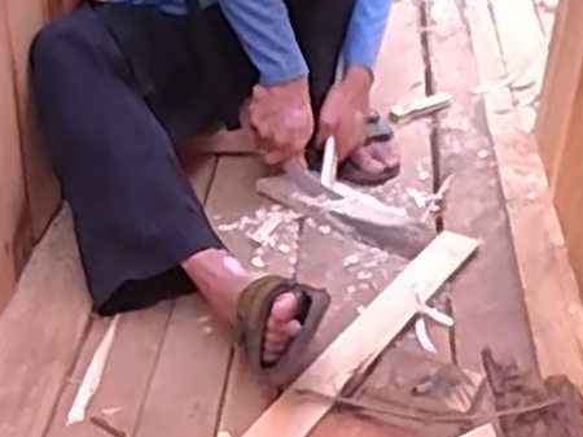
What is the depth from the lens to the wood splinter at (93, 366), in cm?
116.0
